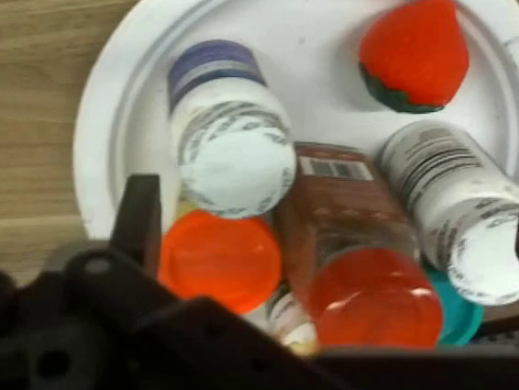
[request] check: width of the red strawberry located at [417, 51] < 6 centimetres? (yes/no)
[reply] yes
